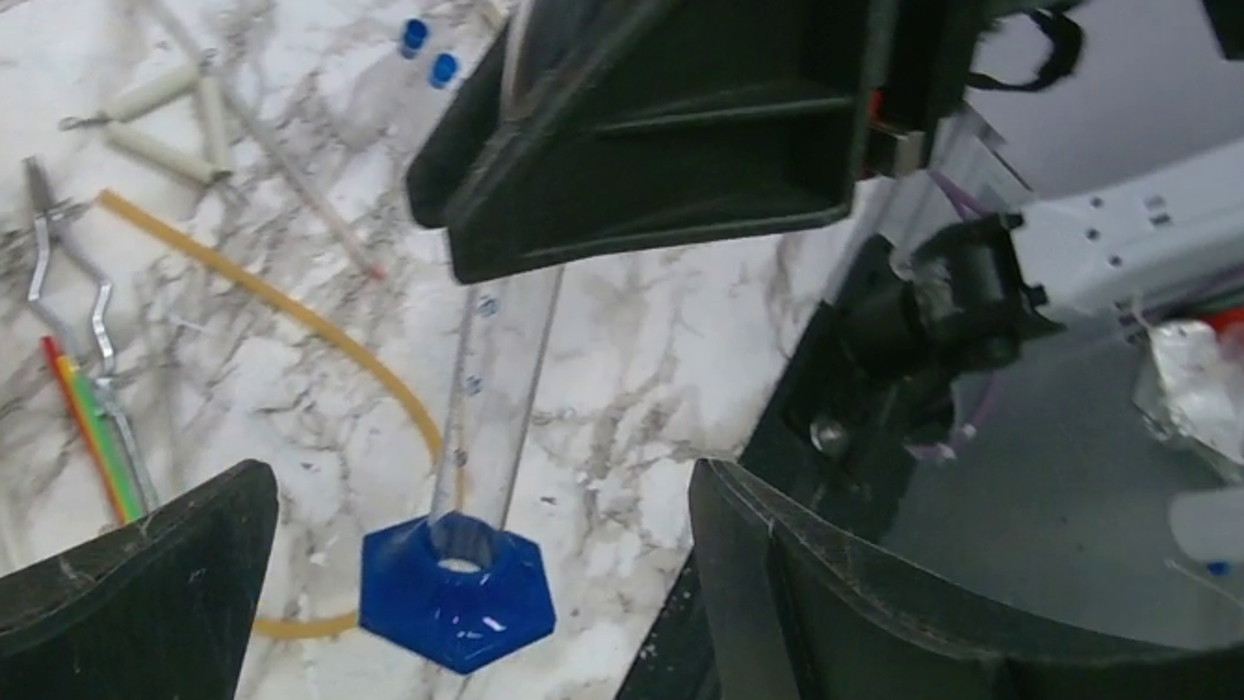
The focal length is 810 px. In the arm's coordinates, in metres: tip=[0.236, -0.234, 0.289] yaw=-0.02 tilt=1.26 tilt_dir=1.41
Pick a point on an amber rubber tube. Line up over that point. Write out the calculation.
Amber rubber tube: at (270, 296)
Where the gripper would land: (379, 543)
Offset right in the image ≈ -0.022 m
Offset up in the image ≈ 0.154 m
Image right, in the arm's axes = (cos(yaw), sin(yaw)) = (cos(-0.02), sin(-0.02)) = (1.000, -0.020)
Image up, in the arm's axes = (-sin(yaw), cos(yaw)) = (0.020, 1.000)
Move = offset right × image right + offset up × image up = -0.022 × (1.000, -0.020) + 0.154 × (0.020, 1.000) = (-0.019, 0.154) m
New position = tip + move = (0.236, -0.234) + (-0.019, 0.154) = (0.217, -0.080) m
Length of the move = √((-0.019)² + 0.154²) = 0.155 m
Lined up already (within 0.02 m)? 0.155 ≥ 0.02, so no
